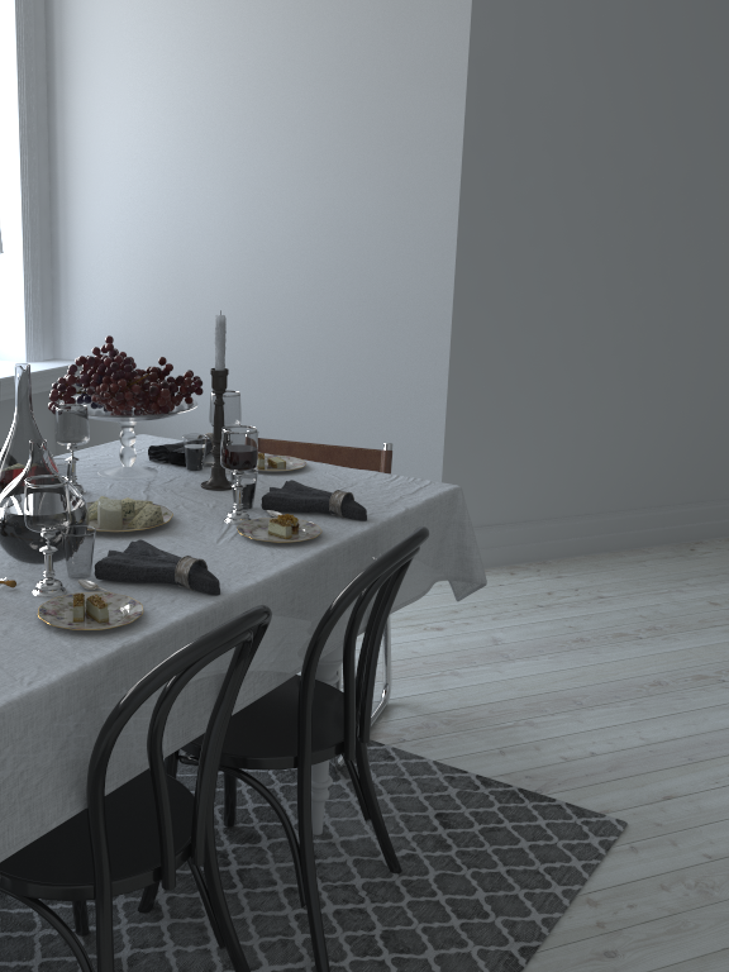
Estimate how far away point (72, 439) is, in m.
2.712
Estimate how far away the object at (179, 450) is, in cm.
315.7
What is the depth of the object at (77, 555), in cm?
214.8
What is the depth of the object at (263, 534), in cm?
243.8
